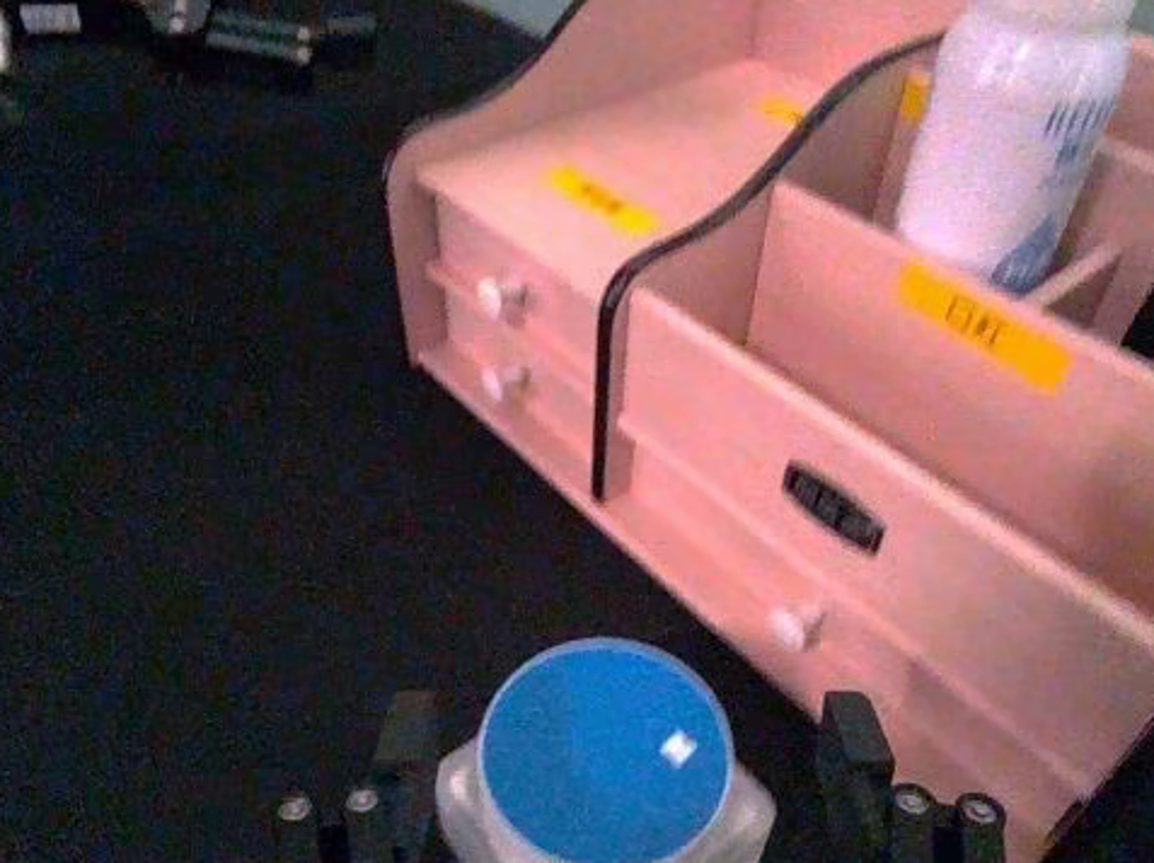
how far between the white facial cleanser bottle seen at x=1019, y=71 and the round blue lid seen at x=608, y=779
Around 18.6 centimetres, point to point.
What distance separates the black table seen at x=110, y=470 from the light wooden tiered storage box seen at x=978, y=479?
Around 28.8 centimetres.
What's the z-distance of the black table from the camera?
About 33.6 centimetres from the camera.
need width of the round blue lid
About 5.1 centimetres.
